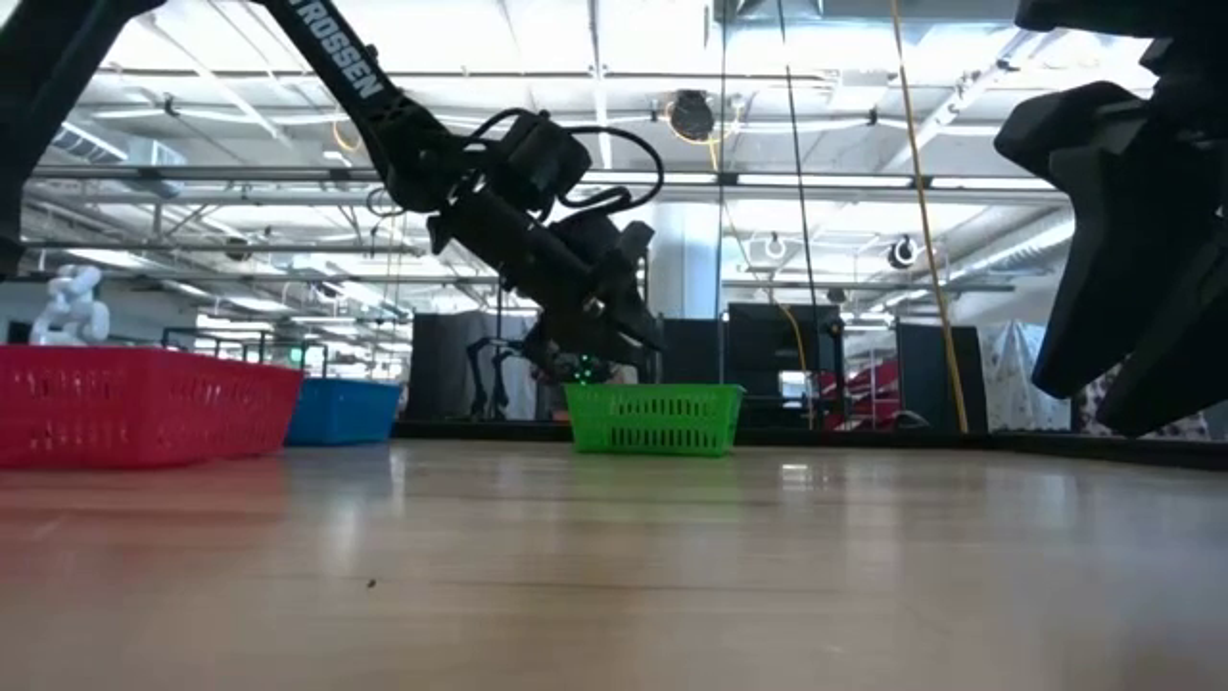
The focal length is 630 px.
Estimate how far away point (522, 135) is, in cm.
53.6
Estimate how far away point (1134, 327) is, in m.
0.20
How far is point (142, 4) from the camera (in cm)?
46.2
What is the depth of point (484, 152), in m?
0.50
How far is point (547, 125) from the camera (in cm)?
53.4
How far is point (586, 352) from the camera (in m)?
0.57
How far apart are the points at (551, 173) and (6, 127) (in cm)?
35.6
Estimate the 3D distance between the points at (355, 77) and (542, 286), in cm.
21.2
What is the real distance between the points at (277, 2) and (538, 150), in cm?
21.5
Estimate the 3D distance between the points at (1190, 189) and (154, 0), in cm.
62.9
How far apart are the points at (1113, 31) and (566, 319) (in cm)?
43.4
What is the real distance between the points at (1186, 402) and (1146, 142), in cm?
8.1
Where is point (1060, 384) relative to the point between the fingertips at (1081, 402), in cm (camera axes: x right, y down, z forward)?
0.3, -0.4, 1.3
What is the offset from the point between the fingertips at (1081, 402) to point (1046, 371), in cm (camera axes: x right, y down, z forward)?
-0.2, -0.9, 1.2
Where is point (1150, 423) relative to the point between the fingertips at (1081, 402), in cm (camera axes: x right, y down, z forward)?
0.5, 0.4, -1.8
